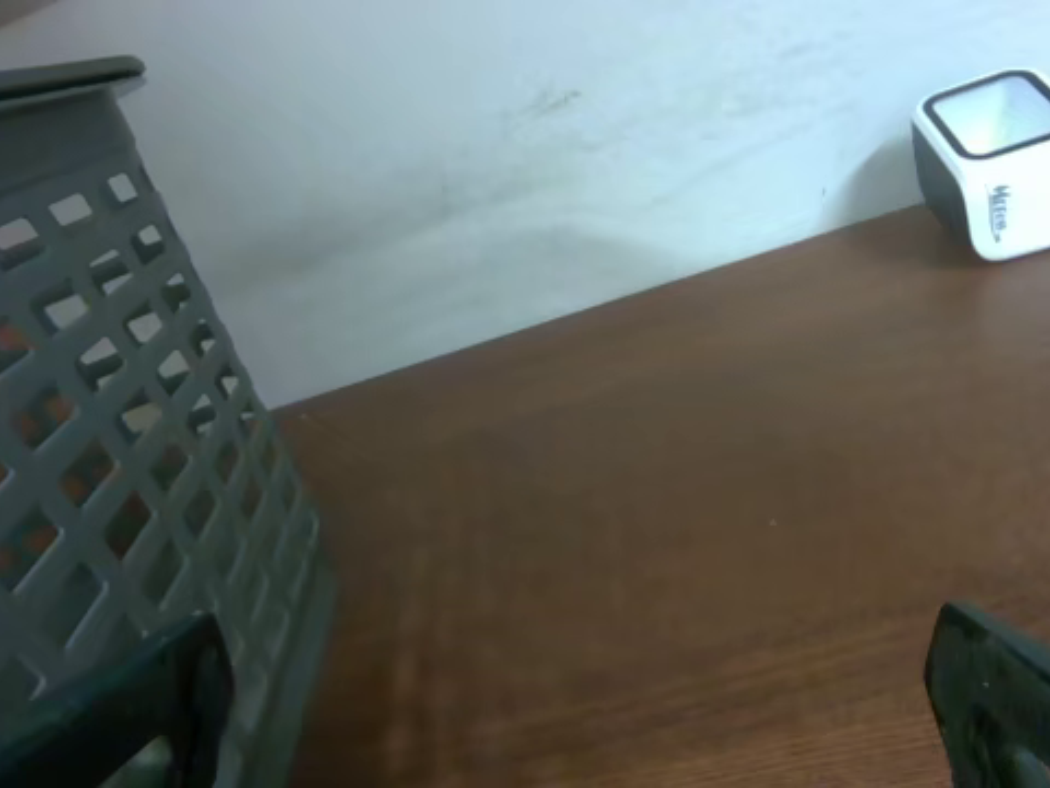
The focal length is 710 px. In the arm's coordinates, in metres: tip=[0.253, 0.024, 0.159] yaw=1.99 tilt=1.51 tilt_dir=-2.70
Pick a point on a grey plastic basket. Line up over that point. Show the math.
Grey plastic basket: at (97, 511)
Where the gripper would land: below the image
Offset right in the image ≈ -0.177 m
Offset up in the image ≈ 0.118 m
Image right, in the arm's axes = (cos(yaw), sin(yaw)) = (cos(1.99), sin(1.99)) = (-0.407, 0.913)
Image up, in the arm's axes = (-sin(yaw), cos(yaw)) = (-0.913, -0.407)
Move = offset right × image right + offset up × image up = -0.177 × (-0.407, 0.913) + 0.118 × (-0.913, -0.407) = (-0.036, -0.210) m
Target = tip + move = (0.253, 0.024) + (-0.036, -0.210) = (0.217, -0.186) m
Distance to move = √((-0.036)² + (-0.210)²) = 0.213 m
Lined up before the move (within 0.02 m)? 0.213 ≥ 0.02, so no
